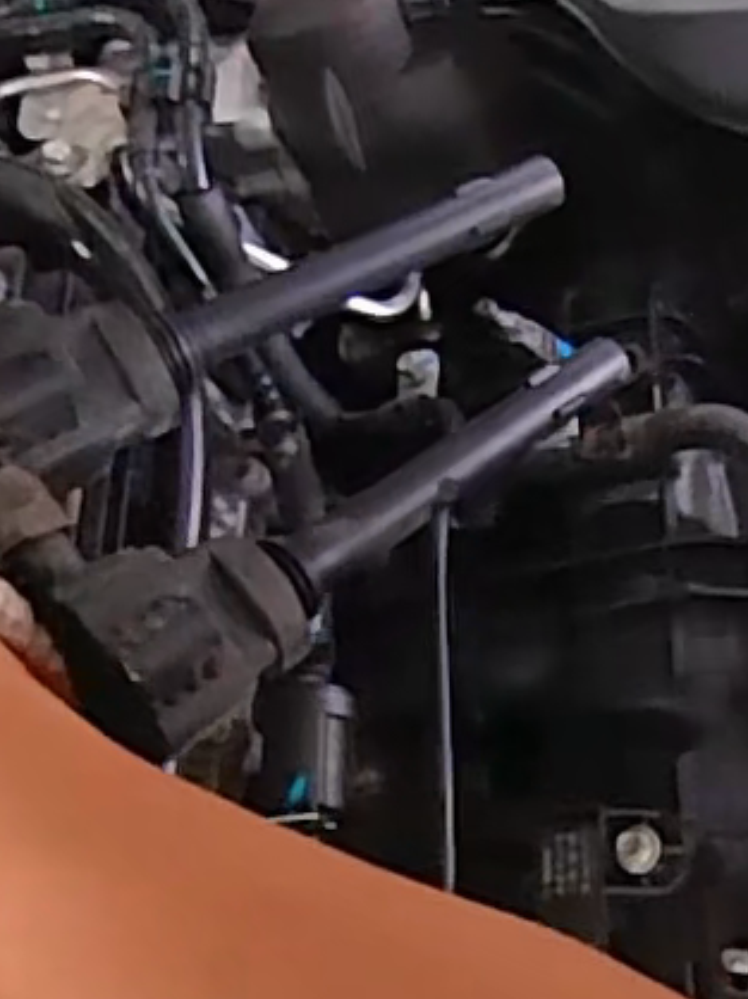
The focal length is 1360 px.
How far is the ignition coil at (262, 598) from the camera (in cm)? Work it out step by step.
Opposite edges: (54, 632), (633, 376)
Physical size ~ 16.6 cm
Apparent size = sqrt((633 - 54)**2 + (632 - 376)**2) = 633 px
Distance from the camera = focal length * physical size / apparent size = 1360 * 16.6 / 633 = 35.7 cm
